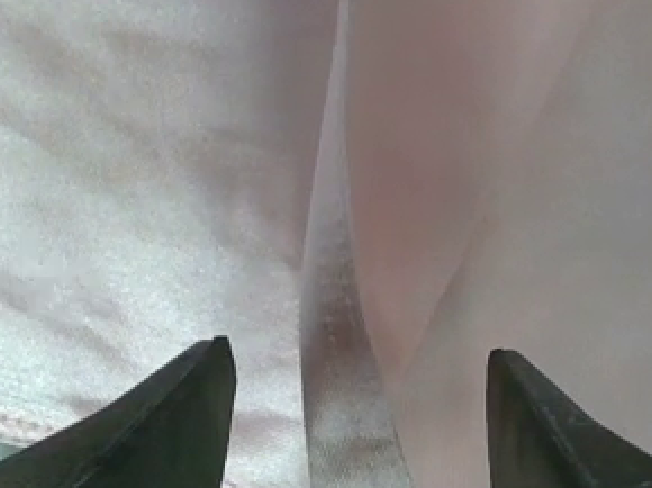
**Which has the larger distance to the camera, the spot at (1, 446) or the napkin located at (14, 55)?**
The spot at (1, 446), it's more distant.

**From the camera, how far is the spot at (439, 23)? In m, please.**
Roughly 0.163 metres.

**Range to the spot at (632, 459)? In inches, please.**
Maybe 3.6 inches.

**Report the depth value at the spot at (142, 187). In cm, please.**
Close to 17.7 centimetres.

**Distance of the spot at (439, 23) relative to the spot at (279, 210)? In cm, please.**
I'd say 4.8 centimetres.

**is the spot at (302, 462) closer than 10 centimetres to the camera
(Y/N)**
N

